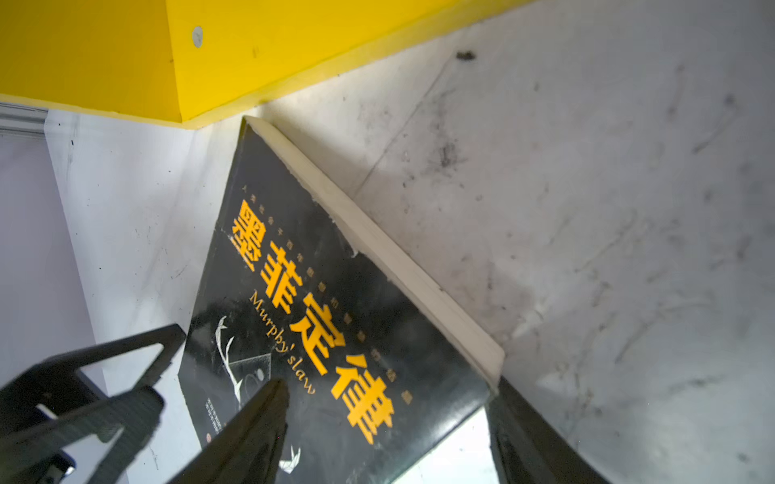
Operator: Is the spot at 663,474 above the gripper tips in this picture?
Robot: no
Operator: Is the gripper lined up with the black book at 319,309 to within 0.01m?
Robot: no
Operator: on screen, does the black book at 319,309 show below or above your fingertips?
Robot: above
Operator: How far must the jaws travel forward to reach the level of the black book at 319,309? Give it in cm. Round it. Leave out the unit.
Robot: 3
